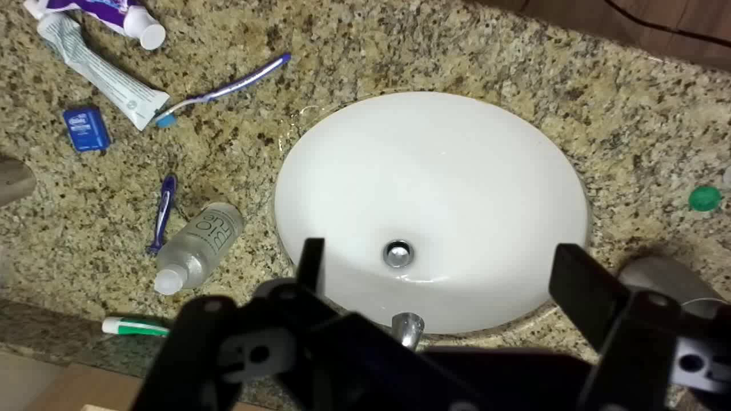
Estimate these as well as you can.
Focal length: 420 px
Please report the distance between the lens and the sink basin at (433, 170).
52 cm
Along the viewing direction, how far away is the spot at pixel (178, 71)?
50 cm
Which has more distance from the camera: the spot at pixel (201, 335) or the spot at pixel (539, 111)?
the spot at pixel (539, 111)
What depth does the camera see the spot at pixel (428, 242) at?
56 cm
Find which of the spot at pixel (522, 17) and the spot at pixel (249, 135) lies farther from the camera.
the spot at pixel (249, 135)
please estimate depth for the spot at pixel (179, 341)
9 cm
